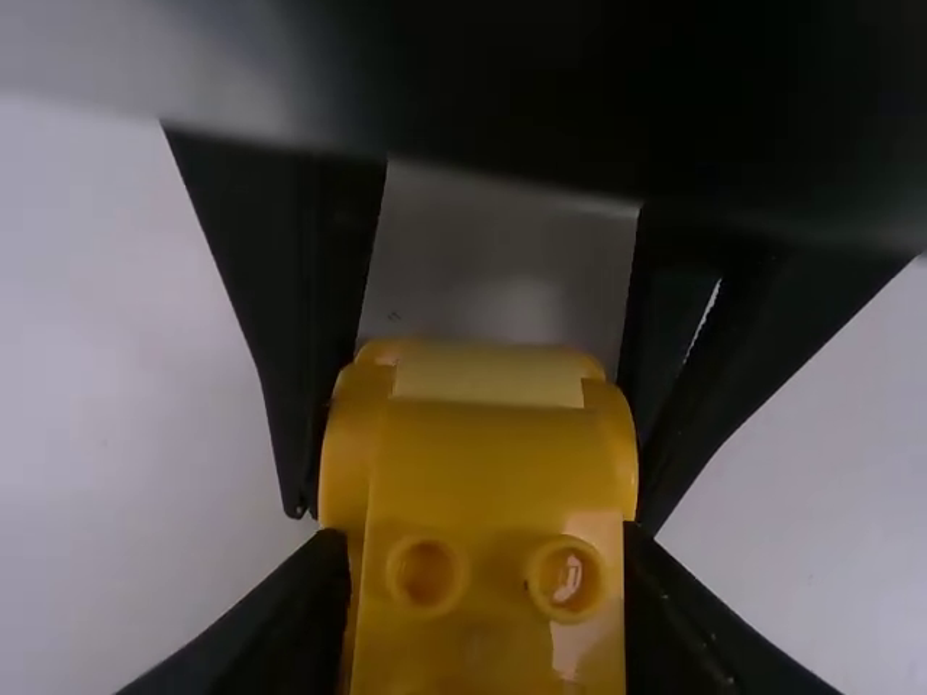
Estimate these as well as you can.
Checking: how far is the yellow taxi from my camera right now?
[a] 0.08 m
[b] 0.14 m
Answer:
[a]
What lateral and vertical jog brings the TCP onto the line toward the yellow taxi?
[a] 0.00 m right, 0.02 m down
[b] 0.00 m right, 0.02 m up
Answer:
[b]
